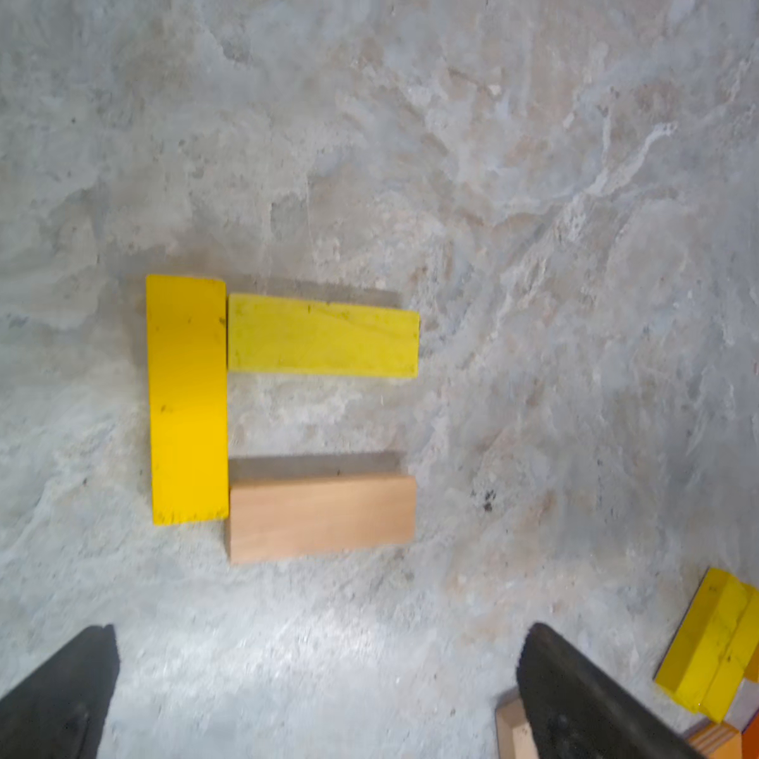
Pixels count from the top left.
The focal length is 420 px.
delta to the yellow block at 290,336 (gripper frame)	Left by 0.011 m, up by 0.030 m and forward by 0.105 m
